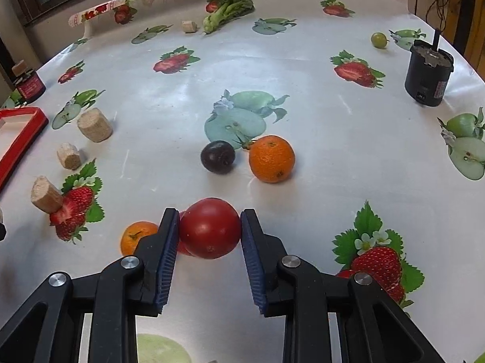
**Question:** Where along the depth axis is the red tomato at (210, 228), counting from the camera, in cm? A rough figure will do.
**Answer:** The distance between the lens and the red tomato at (210, 228) is 11 cm.

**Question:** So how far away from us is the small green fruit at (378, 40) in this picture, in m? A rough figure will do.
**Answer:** From the viewpoint of this photo, the small green fruit at (378, 40) is 0.29 m away.

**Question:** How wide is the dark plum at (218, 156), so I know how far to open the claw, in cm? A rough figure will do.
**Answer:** From the image, the width of the dark plum at (218, 156) is estimated at 3 cm.

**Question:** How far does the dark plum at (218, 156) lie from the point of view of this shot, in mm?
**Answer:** Relative to the camera, the dark plum at (218, 156) sits at a depth of 198 mm.

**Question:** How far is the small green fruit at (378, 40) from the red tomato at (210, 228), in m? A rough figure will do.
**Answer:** The distance separating the small green fruit at (378, 40) and the red tomato at (210, 228) is roughly 0.39 m.

